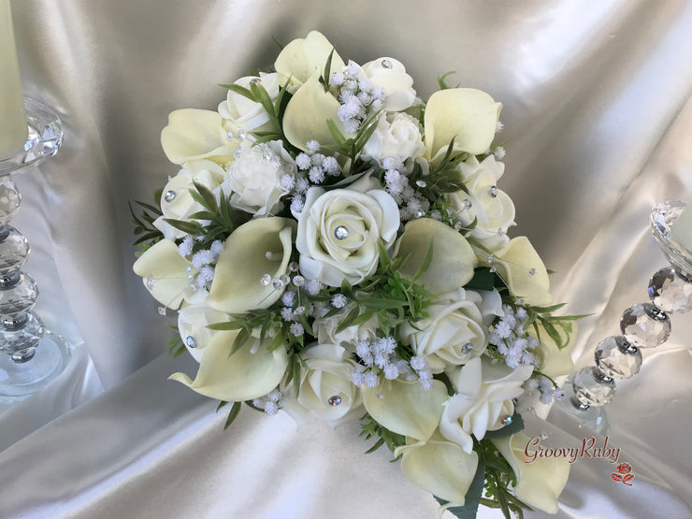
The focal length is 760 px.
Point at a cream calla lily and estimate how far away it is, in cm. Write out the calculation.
Pixel: (237, 369)
Endpoints: (168, 377), (287, 364)
Apparent size = √((287 - 168)² + (377 - 364)²) = 120 px
True size ≈ 8.1 cm
Depth = focal length × true size / apparent size = 760 × 8.1 / 120 = 51.3 cm
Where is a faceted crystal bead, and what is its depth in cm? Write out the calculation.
Pixel: (617, 357)
Endpoints: (596, 347), (639, 368)
Apparent size = √((639 - 596)² + (368 - 347)²) = 48 px
True size ≈ 4.5 cm
Depth = focal length × true size / apparent size = 760 × 4.5 / 48 = 71.2 cm
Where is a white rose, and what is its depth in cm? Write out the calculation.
Pixel: (345, 231)
Endpoints: (305, 275), (382, 189)
Apparent size = √((382 - 305)² + (275 - 189)²) = 115 px
True size ≈ 7.4 cm
Depth = focal length × true size / apparent size = 760 × 7.4 / 115 = 48.9 cm
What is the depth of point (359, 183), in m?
0.51
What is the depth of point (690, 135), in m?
0.76
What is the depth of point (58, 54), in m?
0.61
